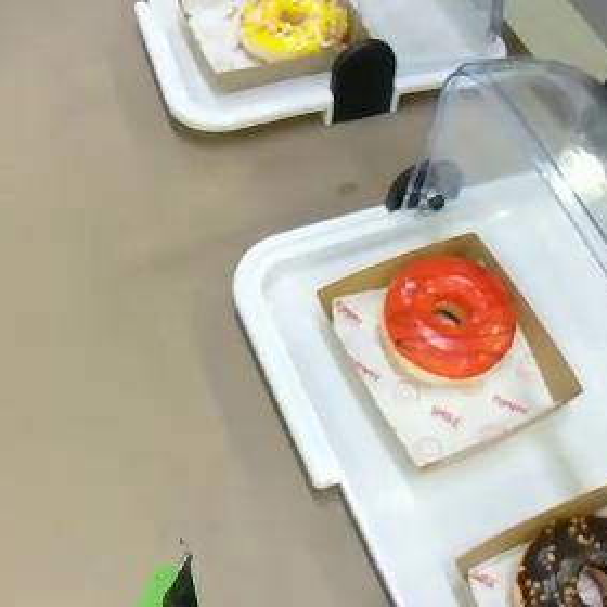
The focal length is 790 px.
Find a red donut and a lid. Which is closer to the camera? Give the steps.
Red donut: pixel (447, 308), depth ≈ 53.5 cm
Lid: pixel (519, 120), depth ≈ 41.0 cm
Compare the depths: 41.0 < 53.5
Answer: lid
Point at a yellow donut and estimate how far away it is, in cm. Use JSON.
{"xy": [289, 20], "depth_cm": 64.2}
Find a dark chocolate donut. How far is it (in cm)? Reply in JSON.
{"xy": [582, 547], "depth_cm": 45.2}
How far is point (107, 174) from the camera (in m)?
0.57
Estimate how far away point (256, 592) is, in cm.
45.0
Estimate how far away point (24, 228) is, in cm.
54.0
